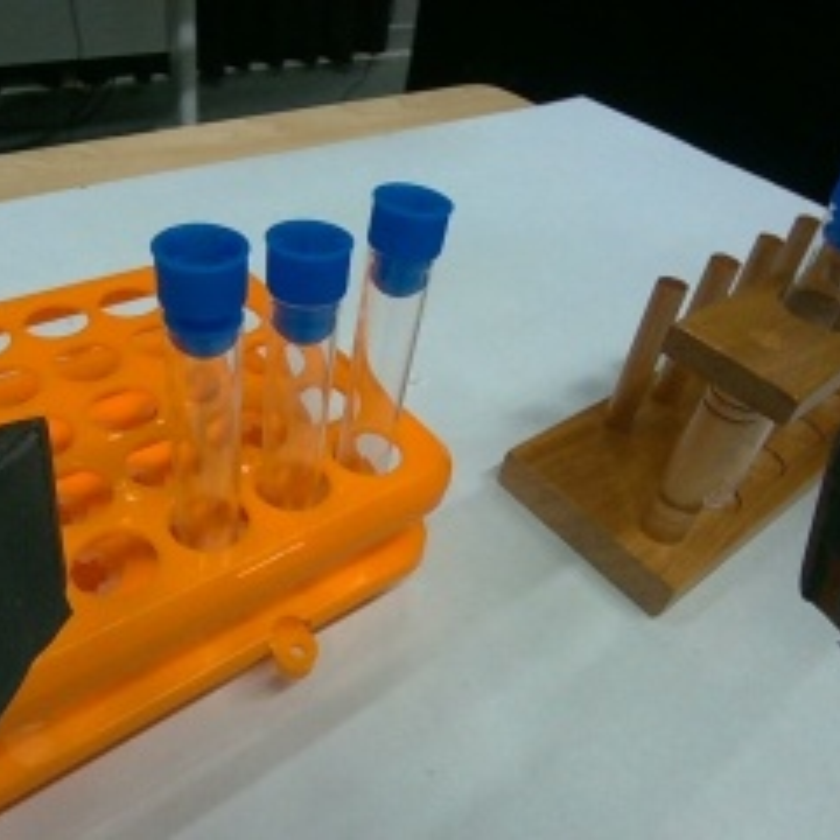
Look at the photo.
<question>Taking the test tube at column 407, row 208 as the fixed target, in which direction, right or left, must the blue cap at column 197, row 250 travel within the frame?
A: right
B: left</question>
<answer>A</answer>
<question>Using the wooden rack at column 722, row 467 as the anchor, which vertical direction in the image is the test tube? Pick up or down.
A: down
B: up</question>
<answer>B</answer>
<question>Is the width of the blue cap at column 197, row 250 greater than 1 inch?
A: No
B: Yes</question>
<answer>A</answer>
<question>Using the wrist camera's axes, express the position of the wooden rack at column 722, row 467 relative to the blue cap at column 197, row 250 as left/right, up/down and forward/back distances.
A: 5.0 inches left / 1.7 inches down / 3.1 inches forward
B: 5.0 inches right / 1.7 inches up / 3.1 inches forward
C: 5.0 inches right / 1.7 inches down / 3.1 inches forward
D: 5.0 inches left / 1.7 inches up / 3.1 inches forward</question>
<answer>C</answer>
